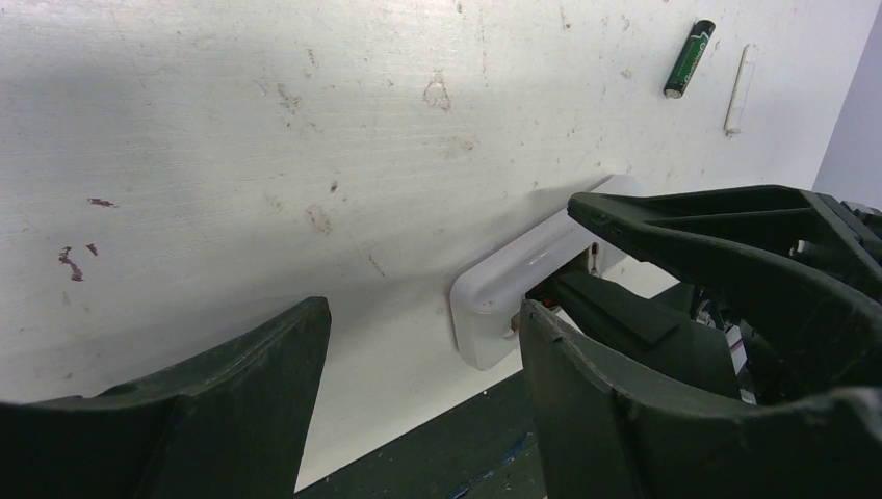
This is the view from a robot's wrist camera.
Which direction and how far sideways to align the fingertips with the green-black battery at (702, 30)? Probably 0.149 meters to the right.
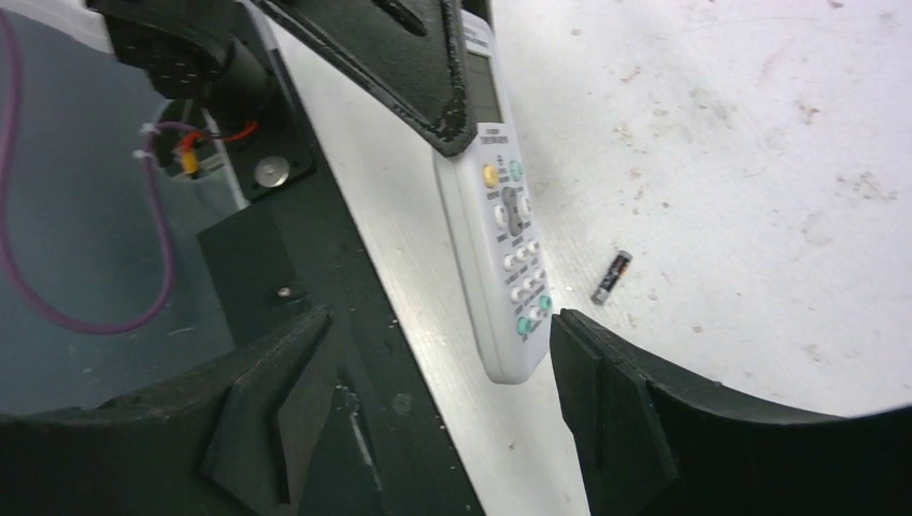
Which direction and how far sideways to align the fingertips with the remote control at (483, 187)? Probably 0.013 meters to the right.
